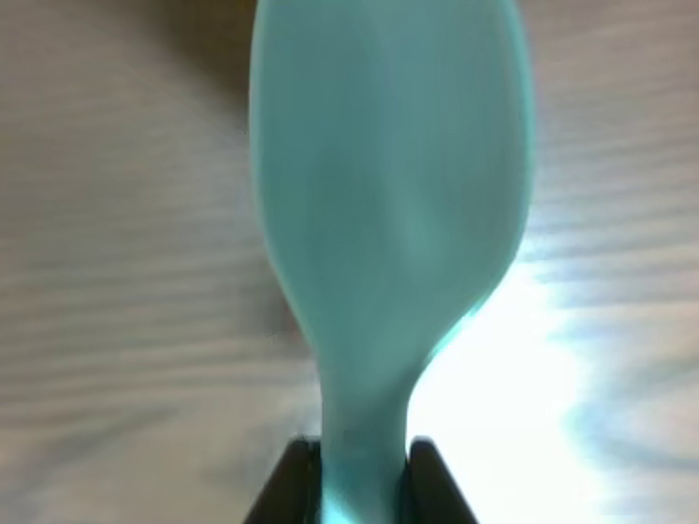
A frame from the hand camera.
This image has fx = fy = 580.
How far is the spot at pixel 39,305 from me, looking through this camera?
It's roughly 15.6cm from the lens.
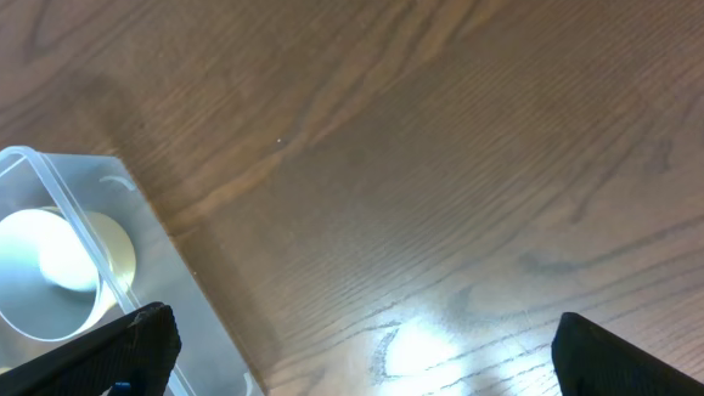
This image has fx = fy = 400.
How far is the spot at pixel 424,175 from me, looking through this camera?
It's roughly 33.9cm from the lens.
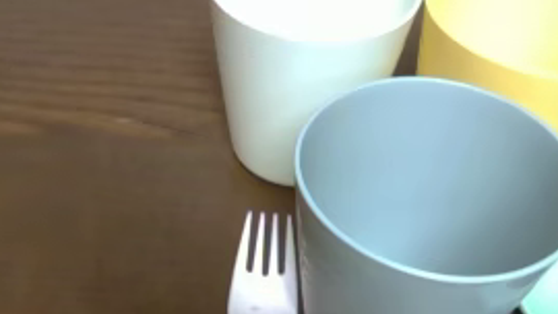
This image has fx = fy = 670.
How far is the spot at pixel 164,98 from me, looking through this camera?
It's roughly 33.0cm from the lens.
